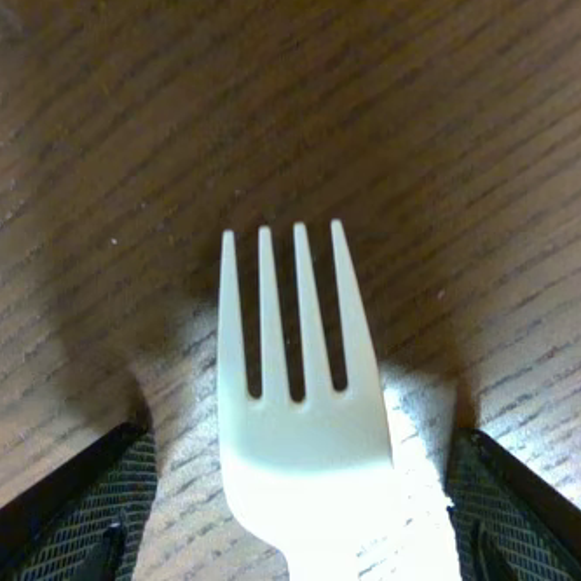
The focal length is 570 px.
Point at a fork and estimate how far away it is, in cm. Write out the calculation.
Pixel: (309, 477)
Edge pixels: (218, 413), (381, 394)
Size in the image = √((381 - 218)² + (413 - 394)²) = 164 px
Physical size ≈ 2.3 cm
Depth = focal length × physical size / size in the image = 570 × 2.3 / 164 = 8.0 cm
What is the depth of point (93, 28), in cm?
7.2
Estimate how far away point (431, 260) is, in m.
0.082
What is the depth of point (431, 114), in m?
0.075
